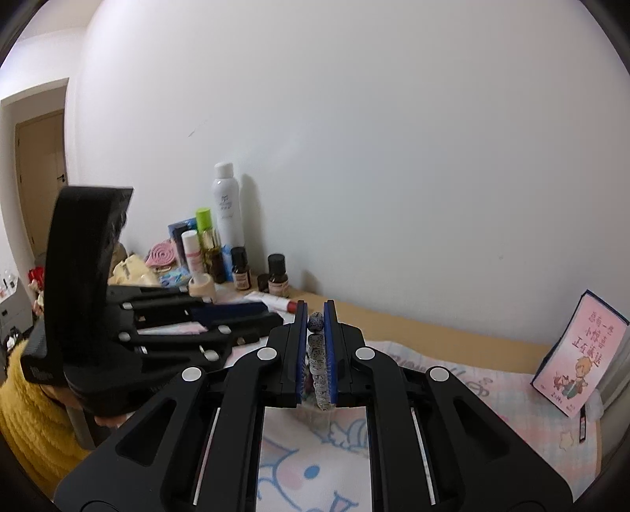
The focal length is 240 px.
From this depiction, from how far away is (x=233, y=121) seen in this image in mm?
407

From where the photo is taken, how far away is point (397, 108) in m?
0.28

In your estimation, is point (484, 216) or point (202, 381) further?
point (484, 216)

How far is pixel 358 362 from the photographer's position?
0.242ft

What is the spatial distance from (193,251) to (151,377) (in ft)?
1.36

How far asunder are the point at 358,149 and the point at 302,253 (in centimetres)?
21.6

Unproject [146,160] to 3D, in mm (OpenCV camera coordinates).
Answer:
(-525, -279, 591)

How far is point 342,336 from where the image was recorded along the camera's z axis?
0.09m

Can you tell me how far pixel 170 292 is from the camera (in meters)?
0.17

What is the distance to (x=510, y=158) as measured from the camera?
0.763 ft

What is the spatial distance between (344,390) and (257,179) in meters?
0.42

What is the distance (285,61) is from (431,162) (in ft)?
0.96

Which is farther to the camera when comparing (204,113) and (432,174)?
(204,113)

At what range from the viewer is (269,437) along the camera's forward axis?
203 mm

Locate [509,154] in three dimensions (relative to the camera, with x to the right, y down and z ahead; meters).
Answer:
(0.269, -0.130, 0.231)

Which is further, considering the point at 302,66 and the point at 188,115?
the point at 188,115

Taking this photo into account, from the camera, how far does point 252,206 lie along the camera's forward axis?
18.25 inches
